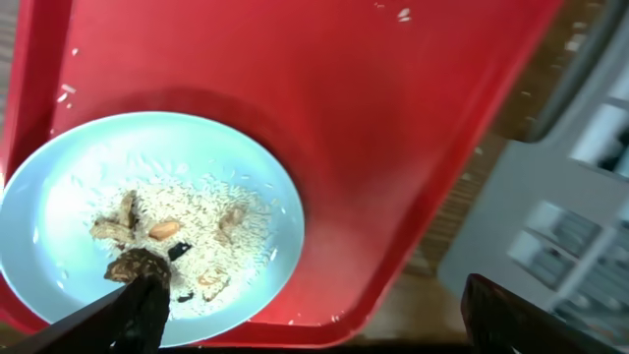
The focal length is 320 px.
Measured from the fingertips, the red tray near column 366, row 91 is 17.1 centimetres away.
